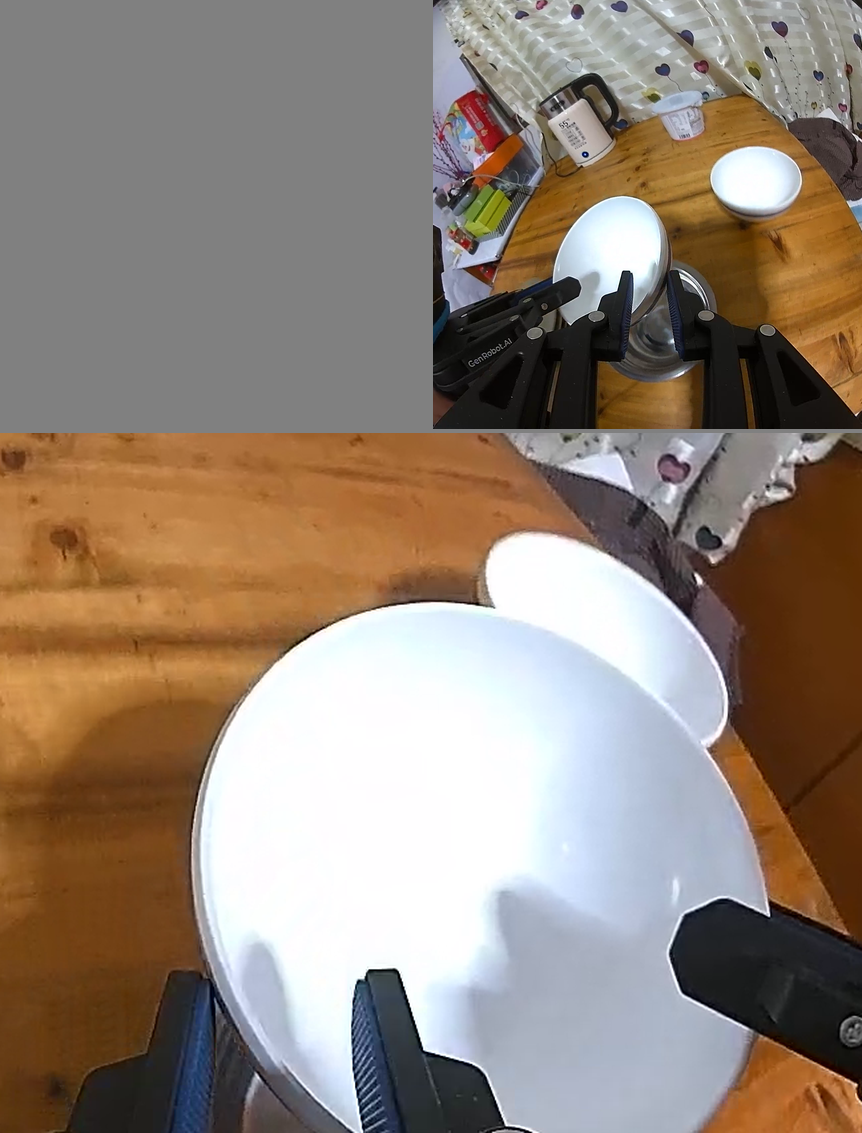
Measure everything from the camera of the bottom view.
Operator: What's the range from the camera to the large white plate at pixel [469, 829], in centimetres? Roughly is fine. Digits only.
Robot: 17
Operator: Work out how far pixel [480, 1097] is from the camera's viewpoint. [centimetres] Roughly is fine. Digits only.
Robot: 9
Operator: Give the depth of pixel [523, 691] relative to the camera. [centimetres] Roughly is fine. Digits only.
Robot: 17
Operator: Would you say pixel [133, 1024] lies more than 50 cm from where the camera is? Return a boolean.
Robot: false
